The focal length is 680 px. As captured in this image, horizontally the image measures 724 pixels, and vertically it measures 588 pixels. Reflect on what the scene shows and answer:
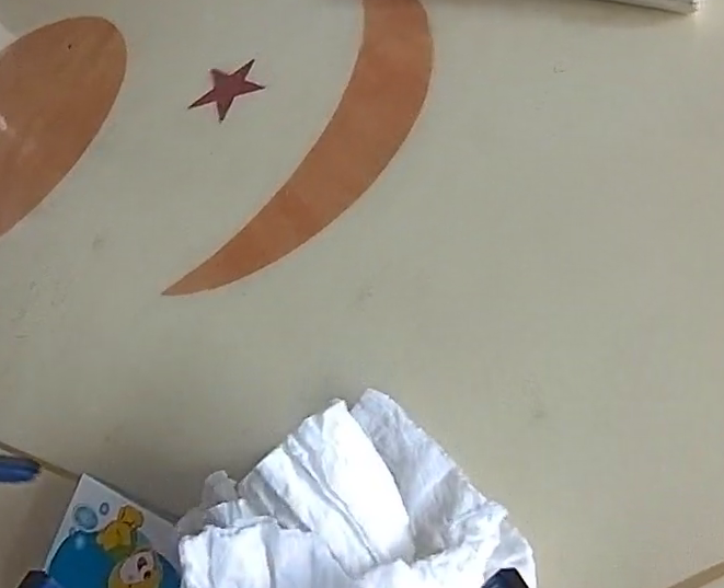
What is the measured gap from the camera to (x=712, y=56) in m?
0.233

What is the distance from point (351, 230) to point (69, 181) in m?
0.165

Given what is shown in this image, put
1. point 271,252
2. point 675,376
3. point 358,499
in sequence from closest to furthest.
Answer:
point 358,499, point 675,376, point 271,252

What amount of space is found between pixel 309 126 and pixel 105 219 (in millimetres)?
104

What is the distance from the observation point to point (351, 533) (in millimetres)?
149

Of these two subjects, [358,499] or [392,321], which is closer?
[358,499]

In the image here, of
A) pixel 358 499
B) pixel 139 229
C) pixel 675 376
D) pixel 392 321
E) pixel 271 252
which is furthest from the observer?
pixel 139 229

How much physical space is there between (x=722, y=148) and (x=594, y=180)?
0.052 metres

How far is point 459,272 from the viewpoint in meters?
0.225

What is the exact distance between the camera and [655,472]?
0.578ft

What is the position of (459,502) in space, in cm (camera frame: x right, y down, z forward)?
(2.6, 5.3, 16.9)

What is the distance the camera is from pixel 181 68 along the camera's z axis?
0.330 metres

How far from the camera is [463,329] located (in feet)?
0.706

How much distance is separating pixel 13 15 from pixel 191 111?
276 mm

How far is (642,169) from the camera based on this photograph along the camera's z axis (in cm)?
22.1

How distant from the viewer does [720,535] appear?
0.531 ft

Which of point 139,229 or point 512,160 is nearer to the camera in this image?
point 512,160

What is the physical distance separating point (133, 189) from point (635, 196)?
215 millimetres

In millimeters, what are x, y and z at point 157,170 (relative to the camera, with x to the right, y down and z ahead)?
(-93, -59, 299)

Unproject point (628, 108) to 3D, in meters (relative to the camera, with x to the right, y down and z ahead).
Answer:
(0.101, -0.072, 0.234)

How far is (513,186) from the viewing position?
0.768ft

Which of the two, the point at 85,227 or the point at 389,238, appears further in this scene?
the point at 85,227

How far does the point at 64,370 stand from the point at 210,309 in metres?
0.074
